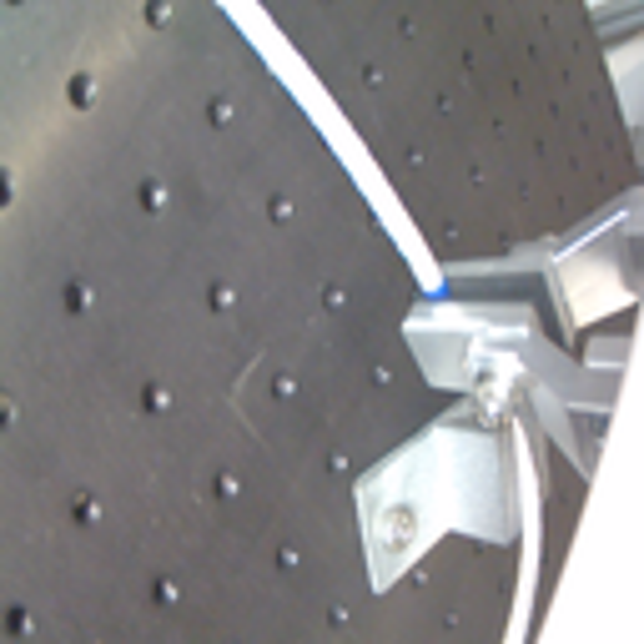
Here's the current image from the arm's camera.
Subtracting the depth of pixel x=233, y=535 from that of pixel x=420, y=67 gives 45 millimetres.
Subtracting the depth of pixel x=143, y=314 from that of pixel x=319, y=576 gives 28 millimetres.
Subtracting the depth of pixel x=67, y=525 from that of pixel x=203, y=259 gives 21 millimetres.
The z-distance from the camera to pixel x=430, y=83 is 175 millimetres.
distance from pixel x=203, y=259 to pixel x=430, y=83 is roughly 98 millimetres
